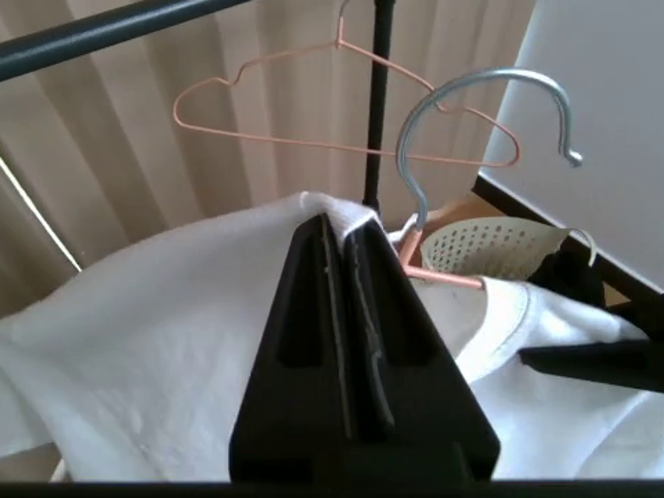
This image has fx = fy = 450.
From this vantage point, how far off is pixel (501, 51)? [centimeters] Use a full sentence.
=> Pixel (501, 51) has a depth from the camera of 130.2 centimeters.
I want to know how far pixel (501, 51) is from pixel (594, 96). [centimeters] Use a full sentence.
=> The direct distance between pixel (501, 51) and pixel (594, 96) works out to 28.3 centimeters.
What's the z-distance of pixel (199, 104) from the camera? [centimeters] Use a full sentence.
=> Pixel (199, 104) sits 77.3 centimeters from the camera.
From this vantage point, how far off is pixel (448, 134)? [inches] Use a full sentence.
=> Looking through the camera, pixel (448, 134) is about 55.3 inches away.
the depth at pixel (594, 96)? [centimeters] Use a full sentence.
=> Pixel (594, 96) is at a depth of 129.1 centimeters.
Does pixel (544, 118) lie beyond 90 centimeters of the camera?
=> Yes
